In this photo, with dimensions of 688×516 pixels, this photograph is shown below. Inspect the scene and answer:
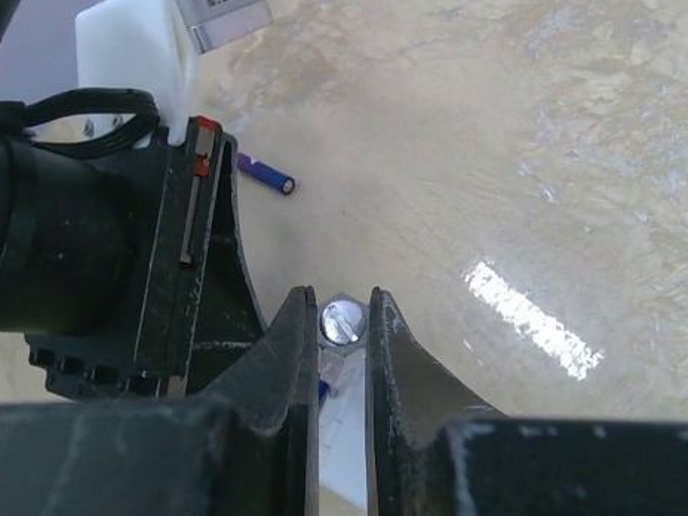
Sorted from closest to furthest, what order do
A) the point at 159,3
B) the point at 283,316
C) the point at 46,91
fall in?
the point at 283,316
the point at 159,3
the point at 46,91

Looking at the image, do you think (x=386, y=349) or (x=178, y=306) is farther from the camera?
(x=178, y=306)

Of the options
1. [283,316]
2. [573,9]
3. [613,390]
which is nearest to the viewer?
[283,316]

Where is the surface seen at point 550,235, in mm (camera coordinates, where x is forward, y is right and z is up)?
(245, 87, 10)

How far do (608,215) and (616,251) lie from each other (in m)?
0.02

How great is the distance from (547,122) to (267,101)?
0.537ft

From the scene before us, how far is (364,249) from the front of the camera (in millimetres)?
281

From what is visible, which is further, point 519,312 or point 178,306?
point 519,312

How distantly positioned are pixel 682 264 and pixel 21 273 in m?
0.22

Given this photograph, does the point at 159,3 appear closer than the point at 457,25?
Yes

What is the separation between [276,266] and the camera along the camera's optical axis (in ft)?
0.98

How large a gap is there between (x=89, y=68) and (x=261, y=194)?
5.11 inches

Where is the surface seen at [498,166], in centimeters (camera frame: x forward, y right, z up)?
(26.7, 7.1, 4.2)

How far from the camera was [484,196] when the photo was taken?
0.866ft

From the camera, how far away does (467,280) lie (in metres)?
0.25

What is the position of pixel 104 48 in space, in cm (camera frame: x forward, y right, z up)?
(19.6, -8.2, 7.2)

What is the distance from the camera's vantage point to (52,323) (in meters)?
0.17

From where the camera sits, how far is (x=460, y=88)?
29.2 centimetres

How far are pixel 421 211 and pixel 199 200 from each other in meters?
0.12

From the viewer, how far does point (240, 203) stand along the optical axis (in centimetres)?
32.3

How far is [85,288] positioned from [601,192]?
0.20 m

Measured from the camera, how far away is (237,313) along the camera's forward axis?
22.9 cm

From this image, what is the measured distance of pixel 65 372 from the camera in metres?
0.20
